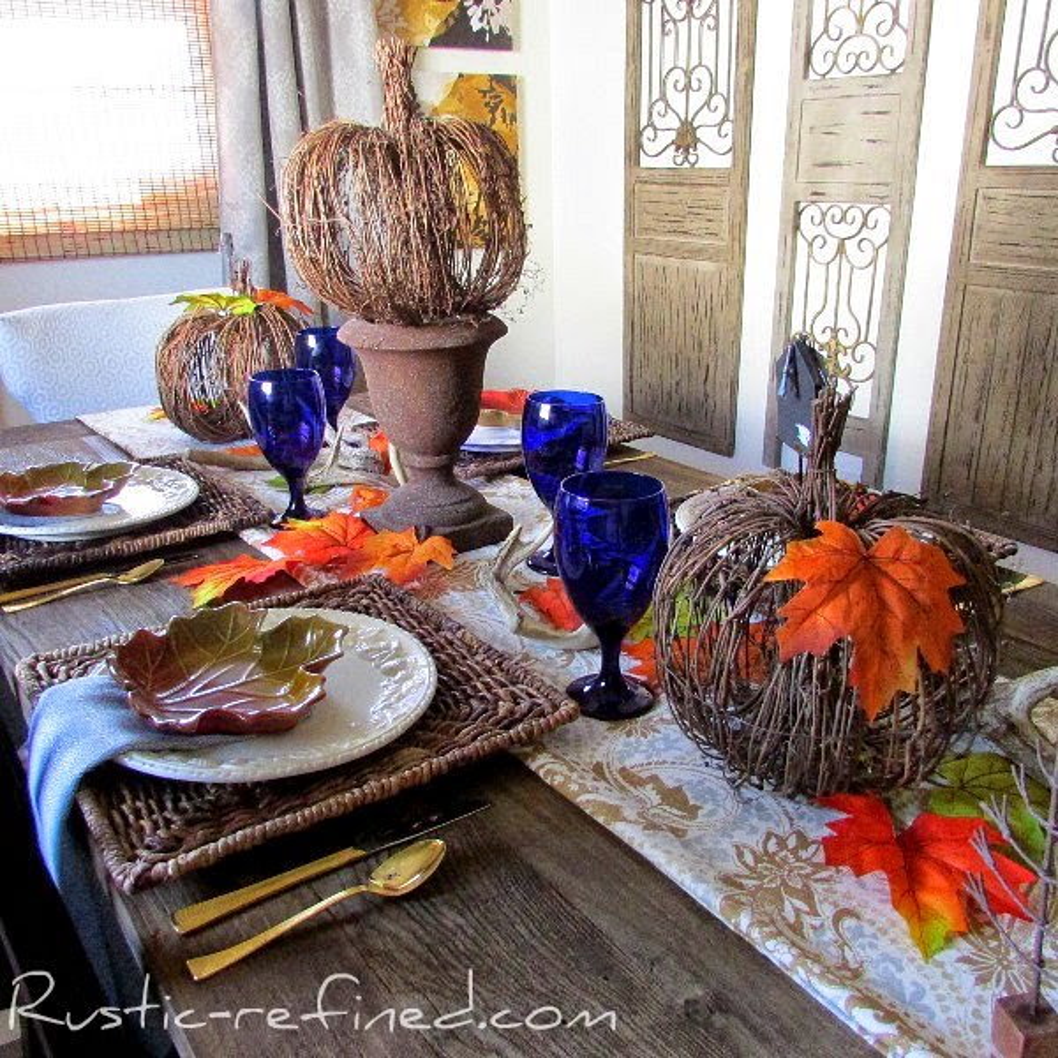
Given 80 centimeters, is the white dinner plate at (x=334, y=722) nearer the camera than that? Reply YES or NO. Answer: NO
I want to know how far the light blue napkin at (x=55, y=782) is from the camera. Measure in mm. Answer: 1139
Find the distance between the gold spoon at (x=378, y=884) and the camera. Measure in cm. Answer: 107.2
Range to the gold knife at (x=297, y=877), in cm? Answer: 108.0
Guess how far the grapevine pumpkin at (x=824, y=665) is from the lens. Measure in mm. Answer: 1061
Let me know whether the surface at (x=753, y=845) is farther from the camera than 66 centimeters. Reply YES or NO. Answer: YES
